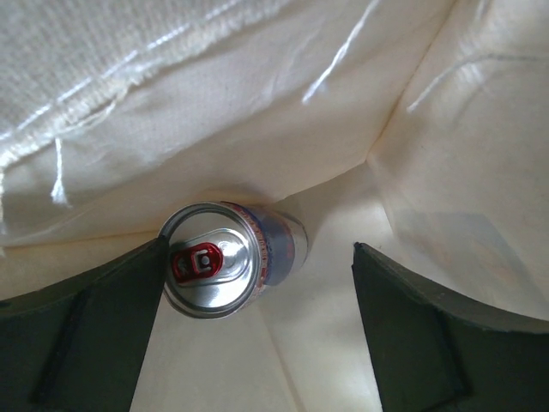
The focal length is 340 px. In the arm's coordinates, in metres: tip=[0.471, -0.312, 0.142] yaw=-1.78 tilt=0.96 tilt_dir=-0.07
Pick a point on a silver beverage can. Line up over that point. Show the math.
Silver beverage can: pixel (233, 251)
Spot straight below the gripper: (260, 248)
Offset right in the picture: about -0.009 m
Offset up in the picture: about -0.001 m
Picture right, in the arm's axes = (cos(yaw), sin(yaw)) = (cos(-1.78), sin(-1.78)) = (-0.208, -0.978)
Picture up, in the arm's axes = (-sin(yaw), cos(yaw)) = (0.978, -0.208)
Move = offset right * picture right + offset up * picture up = -0.009 * (-0.208, -0.978) + (-0.001) * (0.978, -0.208) = (0.001, 0.009) m
New position = tip + move = (0.471, -0.312) + (0.001, 0.009) = (0.472, -0.303) m
Length of the move = sqrt(0.001^2 + 0.009^2) = 0.009 m
Already lined up (within 0.02 m)? 0.009 < 0.02, so yes
